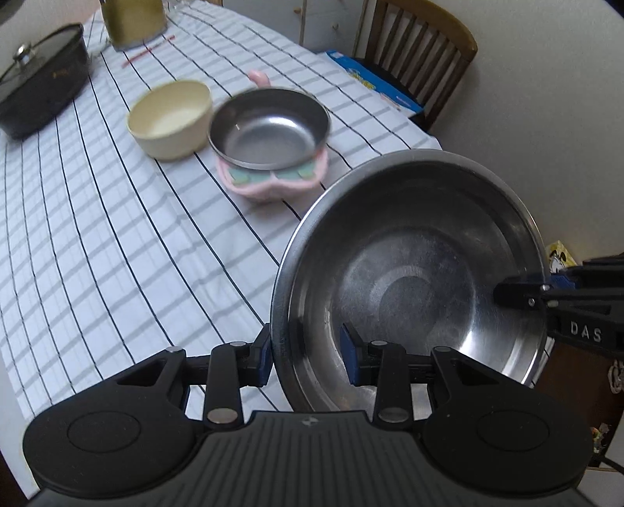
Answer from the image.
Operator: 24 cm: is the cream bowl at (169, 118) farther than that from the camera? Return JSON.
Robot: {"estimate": true}
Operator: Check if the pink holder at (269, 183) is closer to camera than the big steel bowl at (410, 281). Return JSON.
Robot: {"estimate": false}
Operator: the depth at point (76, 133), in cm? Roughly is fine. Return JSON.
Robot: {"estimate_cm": 33}
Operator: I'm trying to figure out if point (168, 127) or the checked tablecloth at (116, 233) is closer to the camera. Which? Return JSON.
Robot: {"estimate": "checked tablecloth at (116, 233)"}
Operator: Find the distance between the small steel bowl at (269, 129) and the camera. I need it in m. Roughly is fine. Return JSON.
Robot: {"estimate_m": 0.31}
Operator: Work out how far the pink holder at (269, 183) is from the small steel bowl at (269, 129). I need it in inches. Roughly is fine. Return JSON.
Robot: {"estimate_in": 4}
